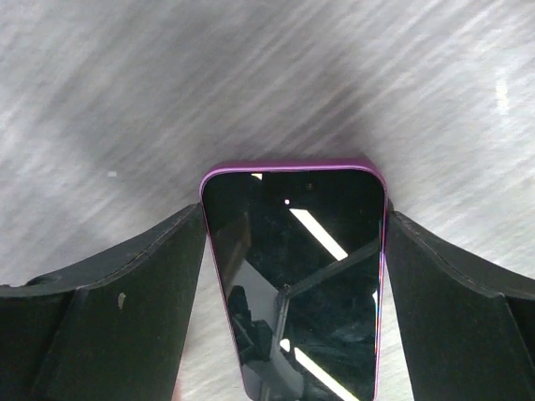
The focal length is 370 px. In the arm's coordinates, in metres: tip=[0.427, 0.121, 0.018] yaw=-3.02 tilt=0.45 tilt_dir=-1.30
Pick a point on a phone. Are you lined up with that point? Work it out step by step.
Phone: at (296, 228)
Going straight down, the gripper lands at: (293, 220)
Gap right in the image ≈ 0.001 m
Gap up in the image ≈ -0.001 m
Image right, in the arm's axes = (cos(yaw), sin(yaw)) = (cos(-3.02), sin(-3.02)) = (-0.993, -0.121)
Image up, in the arm's axes = (-sin(yaw), cos(yaw)) = (0.121, -0.993)
Move = gap right · image right + gap up · image up = 0.001 · (-0.993, -0.121) + (-0.001) · (0.121, -0.993) = (-0.001, 0.001) m
New position = tip + move = (0.427, 0.121) + (-0.001, 0.001) = (0.426, 0.122) m
Length of the move = √((-0.001)² + 0.001²) = 0.001 m
Lined up (within 0.02 m)? 0.001 < 0.02, so yes
